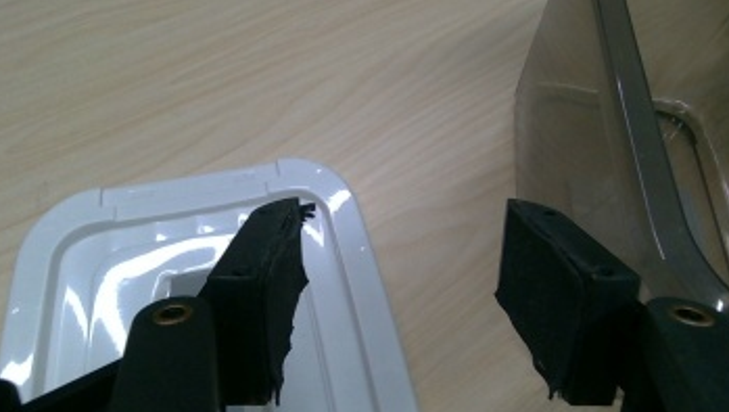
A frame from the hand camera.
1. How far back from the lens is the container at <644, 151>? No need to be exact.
About 10 centimetres from the camera.
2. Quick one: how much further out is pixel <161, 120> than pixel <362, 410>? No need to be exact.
Around 8 centimetres deeper.
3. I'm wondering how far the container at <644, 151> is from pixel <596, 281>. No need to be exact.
I'd say 4 centimetres.
